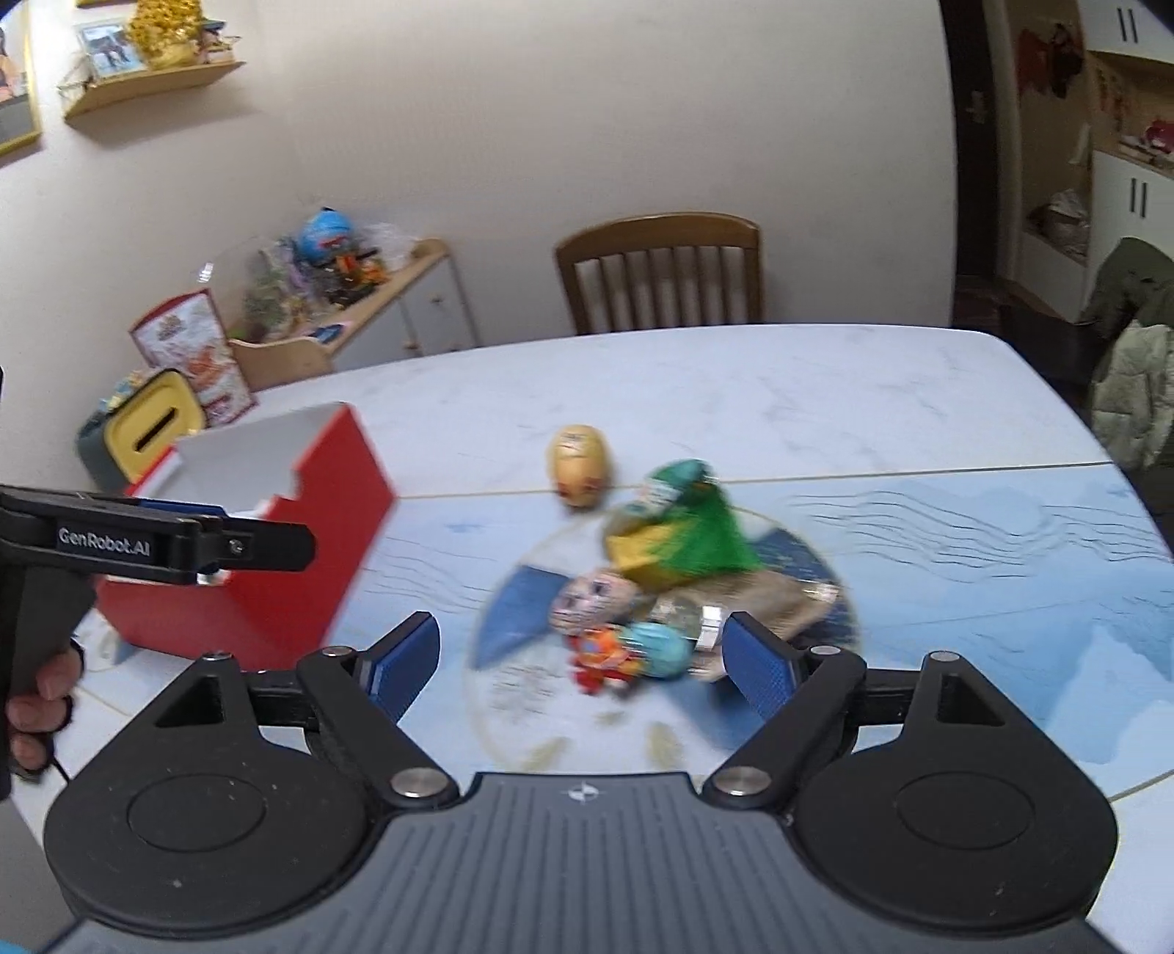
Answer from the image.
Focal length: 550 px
Operator: I'm curious how long the yellow toy seen at (580, 468) is.
Robot: Approx. 0.067m
Operator: How much jaw opening does the yellow toy seen at (580, 468) require?
Robot: Approx. 0.046m
Operator: Estimate the true distance between the yellow toy seen at (580, 468) and the red box seen at (307, 465).
Robot: Approx. 0.206m
